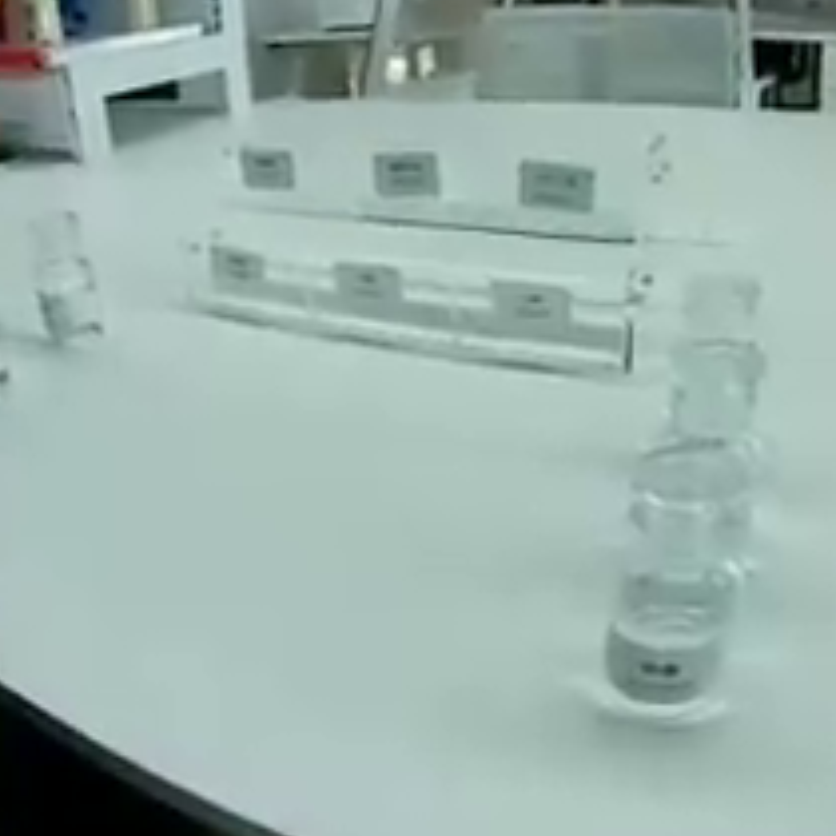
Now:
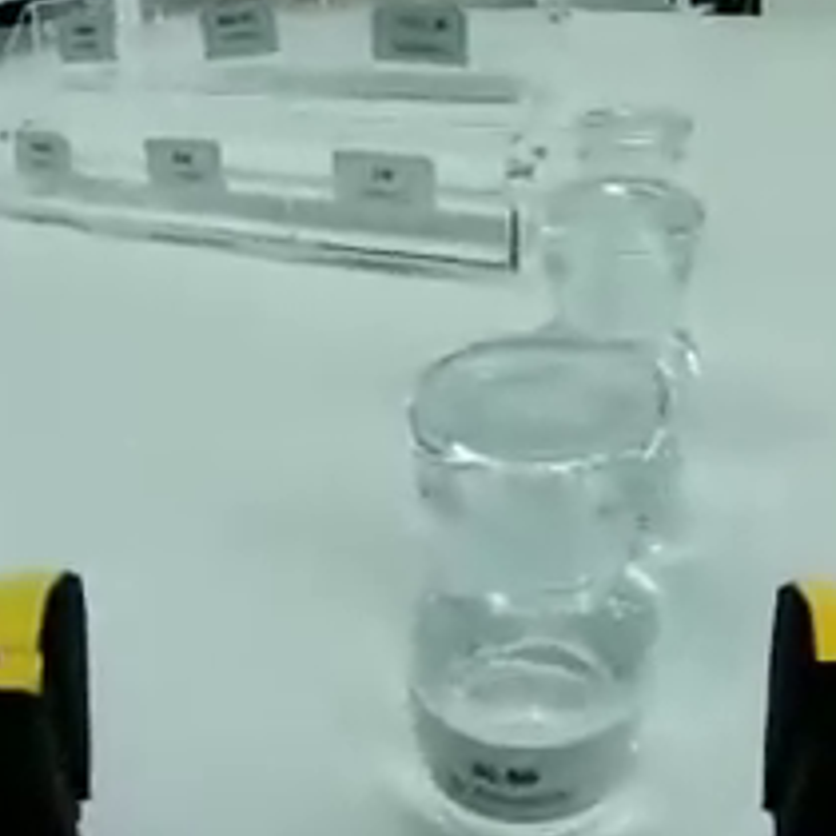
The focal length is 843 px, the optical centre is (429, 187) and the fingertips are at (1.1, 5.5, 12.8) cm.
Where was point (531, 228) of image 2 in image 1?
[644, 341]
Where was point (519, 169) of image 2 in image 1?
[634, 297]
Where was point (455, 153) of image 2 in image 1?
[584, 280]
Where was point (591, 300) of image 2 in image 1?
[698, 412]
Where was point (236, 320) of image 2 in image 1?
[424, 408]
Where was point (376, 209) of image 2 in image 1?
[524, 323]
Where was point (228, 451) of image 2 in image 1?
[443, 505]
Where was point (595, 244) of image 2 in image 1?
[703, 386]
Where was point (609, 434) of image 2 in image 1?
[714, 495]
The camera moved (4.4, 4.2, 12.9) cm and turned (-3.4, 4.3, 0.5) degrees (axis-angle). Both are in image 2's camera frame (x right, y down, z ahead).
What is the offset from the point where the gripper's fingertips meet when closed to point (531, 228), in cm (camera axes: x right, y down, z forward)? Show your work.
Same point in image 1: (644, 341)
Lens distortion: too large to triangulate
Depth ≈ 38.1 cm
Right of the camera = (x - centre x) × depth / focal length = (531 - 429) × 38.1 / 843 = 4.6 cm
Down from the camera = (y - centre y) × depth / focal length = (228 - 187) × 38.1 / 843 = 1.9 cm
From the fingertips = (right, down, depth) - fingertips = (4.6, 1.9, 38.1) - (1.1, 5.5, 12.8) = (3.5, -3.6, 25.3) cm
Would closing now pinch that exact spot? no
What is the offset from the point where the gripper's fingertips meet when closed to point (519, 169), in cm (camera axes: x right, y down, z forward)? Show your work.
Same point in image 1: (634, 297)
Lens distortion: small
With the camera's turn undone = (634, 297) rotated by (3.4, -4.3, -0.5) degrees = (568, 244)
Parallax in y = 244 - 169 = 75 px
Pixels from centre = 244 - 187 = 57 px
Depth = (focal length × move down - pixels from centre × move ahead) / parallax = (843 × 4.2 - 57 × 12.9) / 75 = (3540.6 - 735.3) / 75 = 2805.3 / 75 = 37.4 cm
Right of the camera = (x - centre x) × depth / focal length = (519 - 429) × 37.4 / 843 = 4.0 cm
Down from the camera = (y - centre y) × depth / focal length = (169 - 187) × 37.4 / 843 = -0.8 cm
From the fingertips = (right, down, depth) - fingertips = (4.0, -0.8, 37.4) - (1.1, 5.5, 12.8) = (2.9, -6.3, 24.6) cm
Would closing now pinch that exact spot? no
